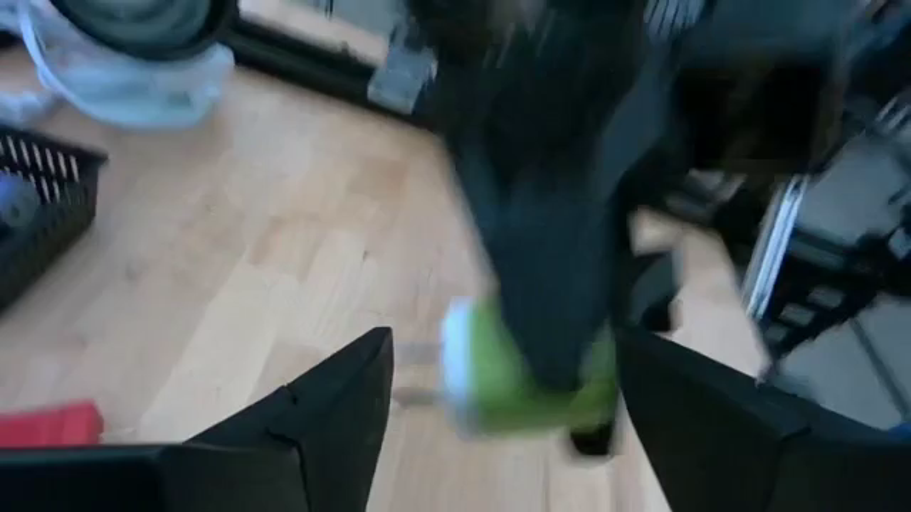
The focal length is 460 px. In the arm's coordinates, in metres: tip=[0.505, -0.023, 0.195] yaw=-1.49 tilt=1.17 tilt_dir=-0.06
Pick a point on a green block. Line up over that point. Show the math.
Green block: at (520, 377)
Where the gripper would land: (502, 341)
Error right in the picture: about 0.003 m
Error up in the picture: about -0.010 m
Picture right, in the arm's axes = (cos(yaw), sin(yaw)) = (cos(-1.49), sin(-1.49)) = (0.081, -0.997)
Picture up, in the arm's axes = (-sin(yaw), cos(yaw)) = (0.997, 0.081)
Move = error right * picture right + error up * picture up = 0.003 * (0.081, -0.997) + (-0.010) * (0.997, 0.081) = (-0.010, -0.004) m
Goal = tip + move = (0.505, -0.023) + (-0.010, -0.004) = (0.495, -0.027) m
Length of the move = sqrt((-0.010)^2 + (-0.004)^2) = 0.011 m
Lined up before moving (within 0.02 m)? 0.011 < 0.02, so yes
